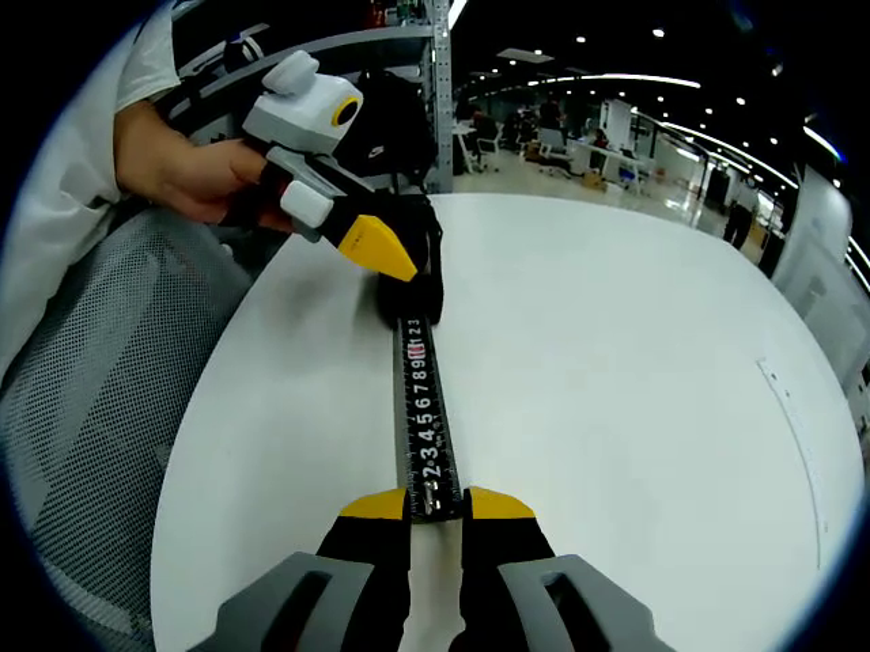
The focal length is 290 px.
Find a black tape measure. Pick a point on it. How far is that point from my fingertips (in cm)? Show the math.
Where the fingertips would meet: at (447, 475), depth ≈ 12.5 cm
Black tape measure: at (430, 465), depth ≈ 12.2 cm
Forward = object depth − fingertip depth = 12.2 − 12.5 = -0.3 cm
Right of the fingertips ≈ -0.8 cm
Down from the fingertips ≈ -0.7 cm
Straight-line distance = √(forward² + right² + down²) = √((-0.3)² + (-0.8)² + (-0.7)²) = 1.1 cm
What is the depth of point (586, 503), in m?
0.119
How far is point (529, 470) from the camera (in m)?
0.137
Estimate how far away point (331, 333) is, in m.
0.225
